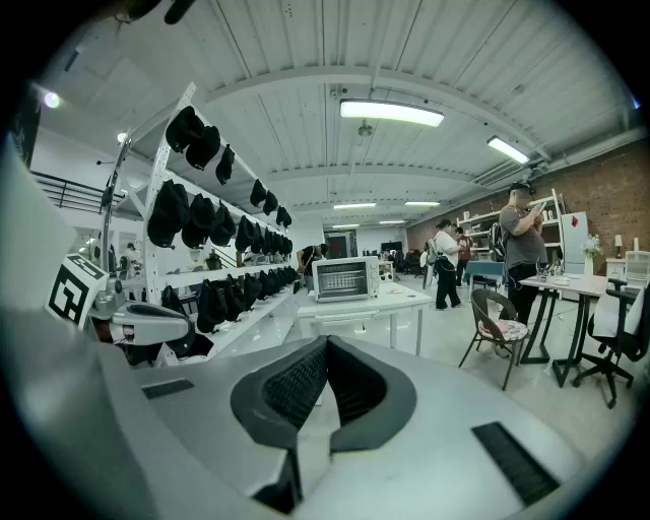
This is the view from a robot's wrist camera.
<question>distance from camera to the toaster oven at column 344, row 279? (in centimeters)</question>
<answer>Somewhere near 97.8 centimeters.</answer>
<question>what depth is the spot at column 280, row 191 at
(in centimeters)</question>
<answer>Roughly 371.7 centimeters from the viewpoint.</answer>
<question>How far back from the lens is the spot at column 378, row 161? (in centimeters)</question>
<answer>About 271.2 centimeters from the camera.</answer>
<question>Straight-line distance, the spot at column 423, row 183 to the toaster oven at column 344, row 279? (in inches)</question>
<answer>They're about 164.8 inches apart.</answer>
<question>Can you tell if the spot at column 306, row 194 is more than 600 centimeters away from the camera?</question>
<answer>Nope</answer>
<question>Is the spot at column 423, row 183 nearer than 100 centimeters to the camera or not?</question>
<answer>Nope</answer>
